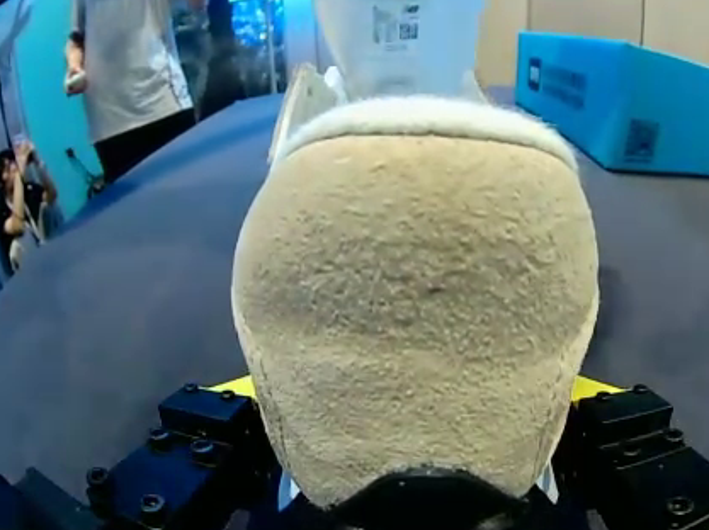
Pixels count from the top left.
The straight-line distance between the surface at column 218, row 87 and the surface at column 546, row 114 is 1961 mm.
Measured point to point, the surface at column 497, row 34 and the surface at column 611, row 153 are 1827 mm apart.
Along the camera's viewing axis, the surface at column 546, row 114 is 440 mm out.
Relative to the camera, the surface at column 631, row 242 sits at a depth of 199 mm.
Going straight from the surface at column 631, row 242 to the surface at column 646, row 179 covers 156 mm.
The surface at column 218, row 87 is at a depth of 1835 mm.
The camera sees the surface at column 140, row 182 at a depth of 410 mm.
